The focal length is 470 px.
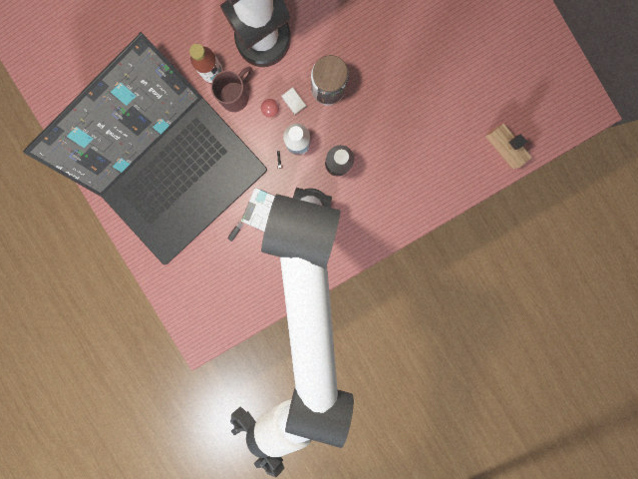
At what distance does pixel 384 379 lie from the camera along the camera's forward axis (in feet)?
6.102

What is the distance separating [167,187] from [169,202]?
0.037 metres

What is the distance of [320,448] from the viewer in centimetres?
187.7

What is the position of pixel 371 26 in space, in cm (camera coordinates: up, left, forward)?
(49.6, -12.0, 110.2)

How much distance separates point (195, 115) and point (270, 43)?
0.790 ft

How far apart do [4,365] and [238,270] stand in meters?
1.383

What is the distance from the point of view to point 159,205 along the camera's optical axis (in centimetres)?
111.2

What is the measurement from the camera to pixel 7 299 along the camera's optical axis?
1.822 m

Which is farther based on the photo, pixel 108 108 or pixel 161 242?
pixel 161 242

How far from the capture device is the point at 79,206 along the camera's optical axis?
70.81 inches

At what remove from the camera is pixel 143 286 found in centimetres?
113.9

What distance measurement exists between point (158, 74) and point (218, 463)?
1550 mm

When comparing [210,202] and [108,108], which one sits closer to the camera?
[108,108]

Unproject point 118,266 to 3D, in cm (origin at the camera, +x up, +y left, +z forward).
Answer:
(-11.0, 80.6, 181.7)

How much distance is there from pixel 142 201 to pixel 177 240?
0.131 m

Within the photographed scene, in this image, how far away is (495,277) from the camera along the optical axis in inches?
72.29

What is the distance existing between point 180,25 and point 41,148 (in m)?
0.436

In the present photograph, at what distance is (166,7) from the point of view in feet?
3.585

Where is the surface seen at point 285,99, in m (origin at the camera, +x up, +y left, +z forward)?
(0.327, 0.079, 1.090)

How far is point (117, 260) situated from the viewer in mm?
1816
